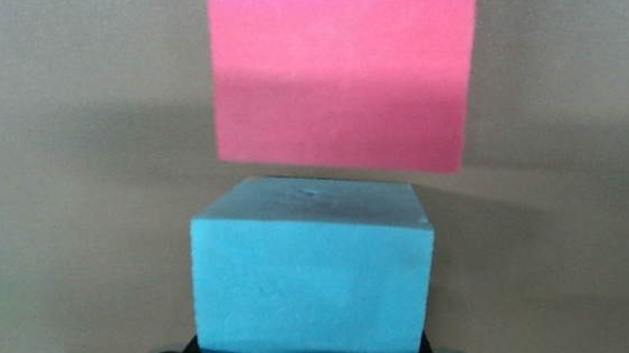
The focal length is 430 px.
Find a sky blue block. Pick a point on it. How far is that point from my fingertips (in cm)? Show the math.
Where the fingertips would meet: pixel (317, 336), depth ≈ 16.4 cm
Sky blue block: pixel (312, 267), depth ≈ 10.6 cm
Ahead = object depth - fingertip depth = 10.6 - 16.4 = -5.8 cm
Right of the fingertips ≈ 0.2 cm
Down from the fingertips ≈ -3.9 cm
Distance = sqrt(ahead^2 + right^2 + down^2) = sqrt((-5.8)^2 + 0.2^2 + (-3.9)^2) = 7.0 cm
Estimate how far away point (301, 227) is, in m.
0.104
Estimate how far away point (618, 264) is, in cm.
16.2
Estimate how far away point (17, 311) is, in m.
0.207
